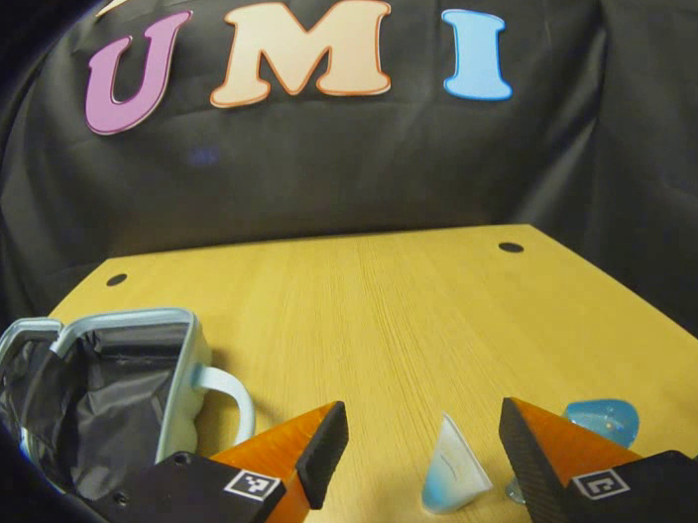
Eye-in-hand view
The z-distance from the camera to the wooden table at (425, 307) is 43.4 cm.
The camera sees the spot at (356, 372) at a depth of 32.6 cm.
Between the spot at (536, 331) and the spot at (510, 414), the one closer to the camera is the spot at (510, 414).
The distance of the wooden table at (425, 307) from the spot at (428, 36) is about 63.8 cm.
Seen from the camera, the spot at (428, 36) lies at a depth of 50.9 cm.
Checking the spot at (415, 90) against the spot at (551, 286), the farther from the camera turns out to be the spot at (415, 90).
From the viewpoint of this photo, the spot at (229, 294) is 50.1 cm away.
